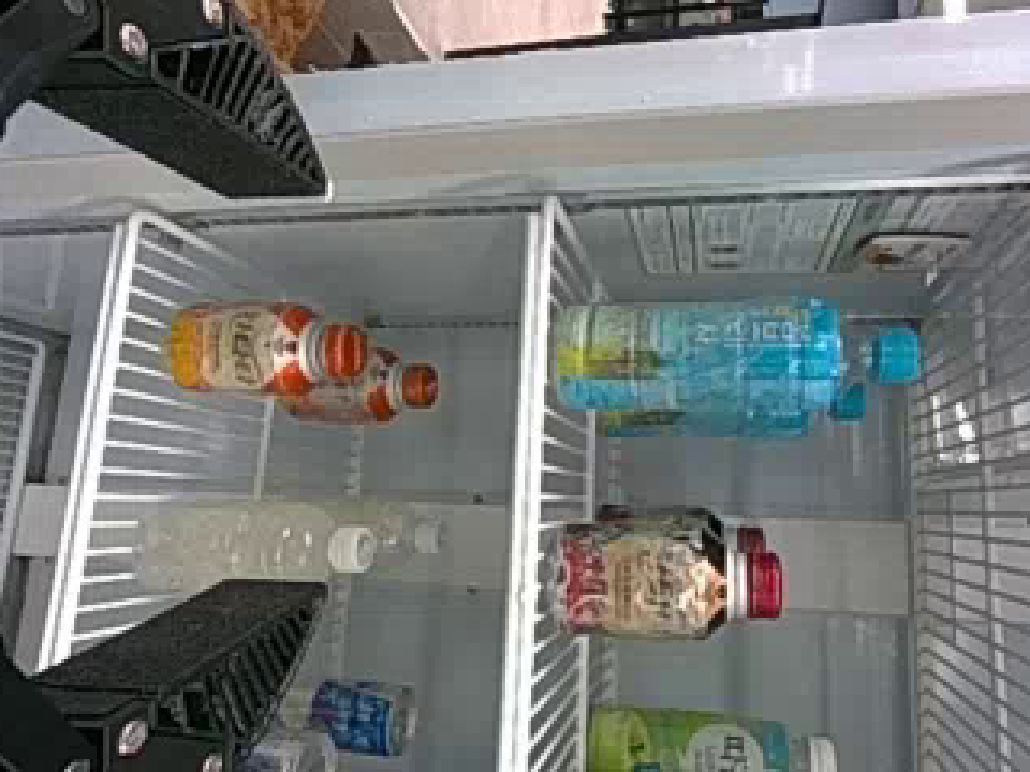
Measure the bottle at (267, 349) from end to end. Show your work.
Physical span ≈ 13.3 cm
Opposite edges: (165, 349), (368, 349)
Apparent span = 368 - 165 = 203 px
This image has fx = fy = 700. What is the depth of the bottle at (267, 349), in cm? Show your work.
Distance = focal length * physical span / apparent span = 700 * 13.3 / 203 = 45.9 cm
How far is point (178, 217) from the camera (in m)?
0.489
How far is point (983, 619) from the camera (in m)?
0.474
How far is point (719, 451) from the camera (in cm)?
69.8
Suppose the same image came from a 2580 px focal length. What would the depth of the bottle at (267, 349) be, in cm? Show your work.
Distance = focal length * physical span / apparent span = 2580 * 13.3 / 203 = 169.0 cm
